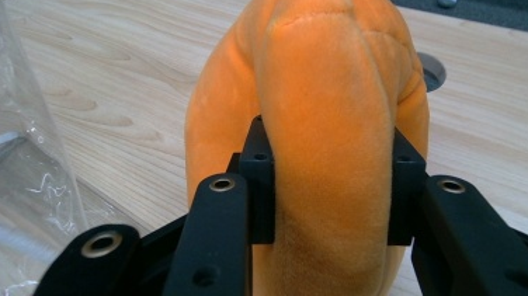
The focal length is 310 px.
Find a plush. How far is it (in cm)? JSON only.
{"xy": [312, 66], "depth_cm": 6.9}
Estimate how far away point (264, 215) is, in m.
0.08
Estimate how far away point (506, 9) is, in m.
1.24
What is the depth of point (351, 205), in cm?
6.9
